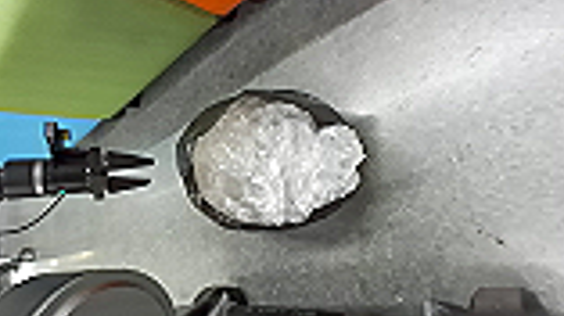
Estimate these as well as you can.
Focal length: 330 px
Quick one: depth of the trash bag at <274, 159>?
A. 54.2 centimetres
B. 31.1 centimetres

A

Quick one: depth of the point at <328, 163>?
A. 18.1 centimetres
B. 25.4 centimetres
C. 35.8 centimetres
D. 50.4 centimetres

D

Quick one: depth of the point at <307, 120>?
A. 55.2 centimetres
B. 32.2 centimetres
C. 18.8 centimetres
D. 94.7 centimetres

A

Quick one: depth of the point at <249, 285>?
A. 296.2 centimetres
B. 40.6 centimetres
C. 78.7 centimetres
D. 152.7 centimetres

C

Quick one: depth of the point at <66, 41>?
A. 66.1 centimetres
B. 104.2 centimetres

A

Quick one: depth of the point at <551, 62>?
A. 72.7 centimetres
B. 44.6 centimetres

B

